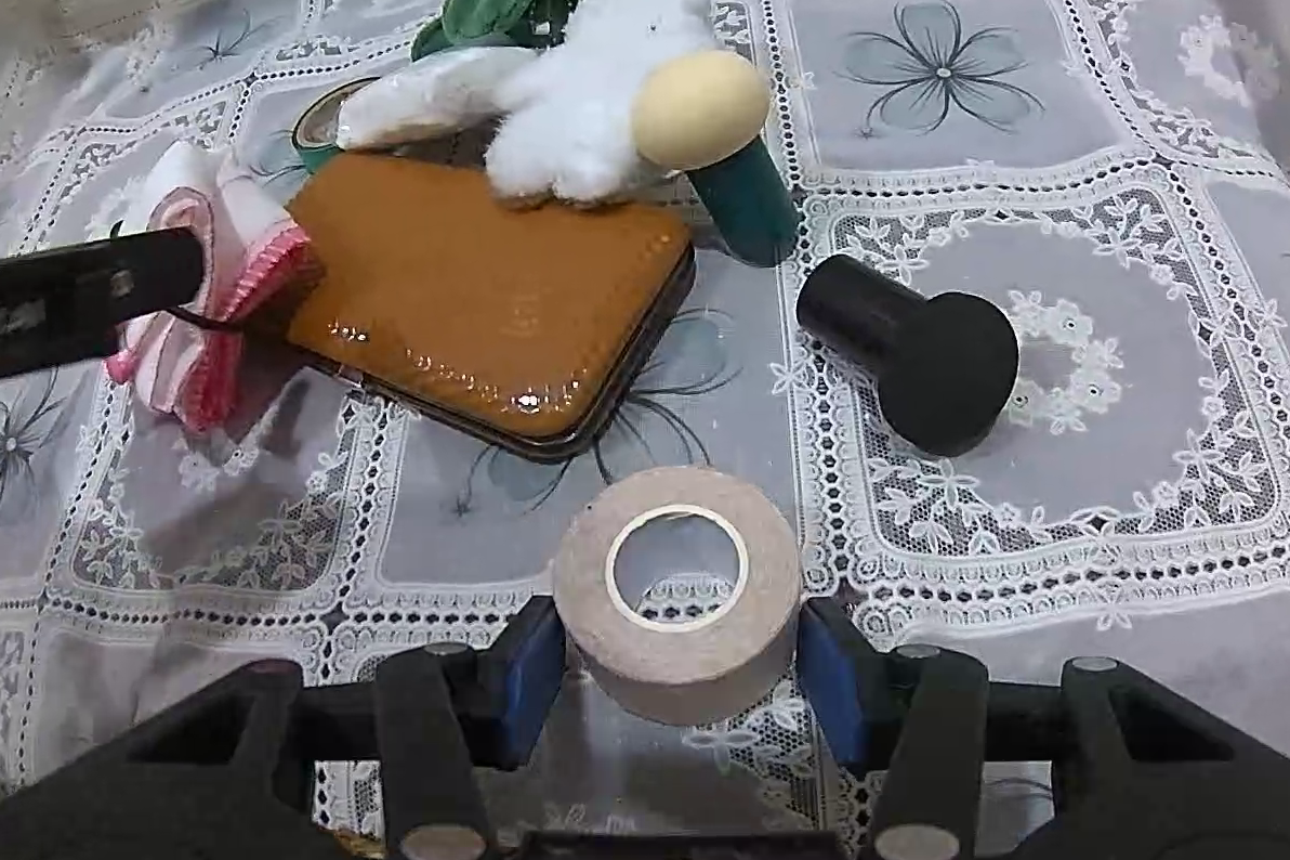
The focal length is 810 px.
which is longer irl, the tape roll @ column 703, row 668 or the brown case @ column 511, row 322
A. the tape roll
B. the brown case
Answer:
B
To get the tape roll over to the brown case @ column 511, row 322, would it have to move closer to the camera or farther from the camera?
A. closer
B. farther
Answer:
B
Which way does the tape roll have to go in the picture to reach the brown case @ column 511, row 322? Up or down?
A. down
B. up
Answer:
B
